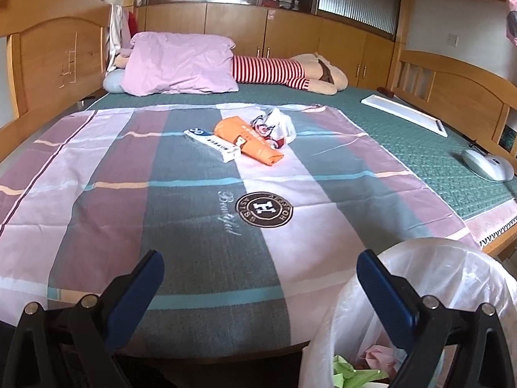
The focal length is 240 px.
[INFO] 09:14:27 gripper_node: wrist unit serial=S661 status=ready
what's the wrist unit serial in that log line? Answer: S661
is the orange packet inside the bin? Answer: No, it's on the bed.
The round dark brown emblem at (264,208) — how wide is it in reality? Answer: 8.3 cm
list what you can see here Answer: bed, striped bedspread, pink pillow, red-and-white striped plush, orange packet, lined bin, wooden cabinets, gripper fingers
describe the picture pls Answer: A gripper faces a bed with a striped bedspread, a few small packets lying on it, a pink pillow at the far side and a lined bin in the near right corner.
